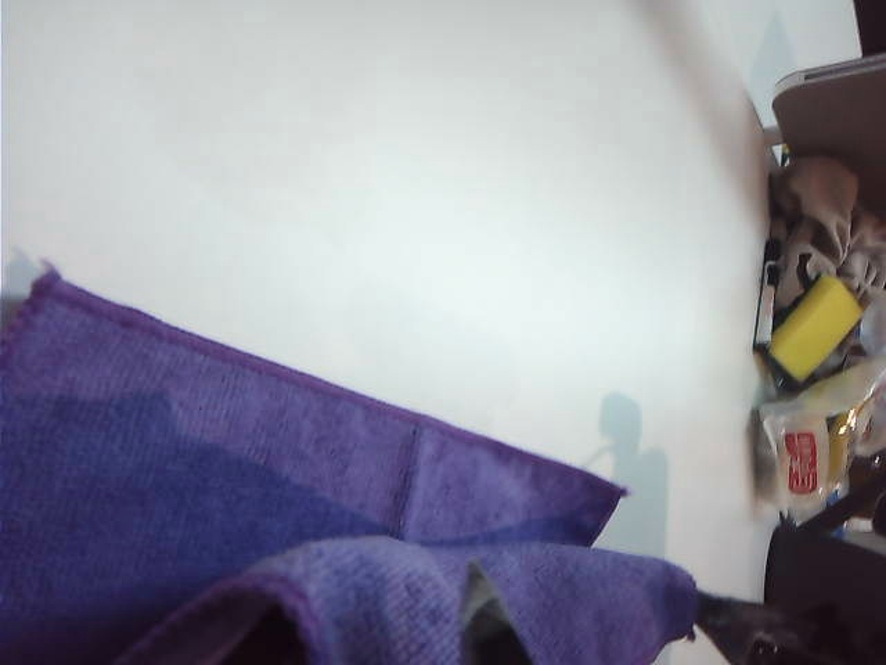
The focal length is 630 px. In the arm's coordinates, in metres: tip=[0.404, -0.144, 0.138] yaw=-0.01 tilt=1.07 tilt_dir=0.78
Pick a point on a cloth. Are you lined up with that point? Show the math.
Cloth: pixel (208, 459)
Spot straight below the gripper: (109, 524)
Offset right in the image ≈ 0.025 m
Offset up in the image ≈ 0.015 m
Image right, in the arm's axes = (cos(yaw), sin(yaw)) = (cos(-0.01), sin(-0.01)) = (1.000, -0.010)
Image up, in the arm's axes = (-sin(yaw), cos(yaw)) = (0.010, 1.000)
Move = offset right * image right + offset up * image up = 0.025 * (1.000, -0.010) + 0.015 * (0.010, 1.000) = (0.025, 0.015) m
New position = tip + move = (0.404, -0.144) + (0.025, 0.015) = (0.429, -0.129) m
Length of the move = sqrt(0.025^2 + 0.015^2) = 0.029 m
Lined up (within 0.02 m)? 0.029 >= 0.02, so no
